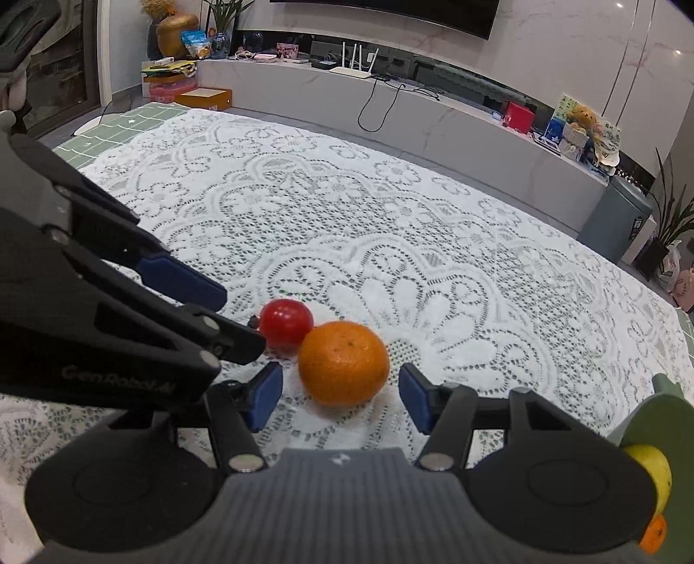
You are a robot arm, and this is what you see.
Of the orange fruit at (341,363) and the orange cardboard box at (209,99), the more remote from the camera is the orange cardboard box.
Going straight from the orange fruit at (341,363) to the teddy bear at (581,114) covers one thousand seven hundred ninety-seven millimetres.
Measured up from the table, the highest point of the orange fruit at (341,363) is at thirty-seven millimetres.
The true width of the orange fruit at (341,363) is forty-seven millimetres.
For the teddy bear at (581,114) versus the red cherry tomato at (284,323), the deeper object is the teddy bear.
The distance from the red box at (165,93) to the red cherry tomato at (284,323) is two thousand one hundred thirty-nine millimetres.
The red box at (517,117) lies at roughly one thousand two hundred forty-seven millimetres from the camera.
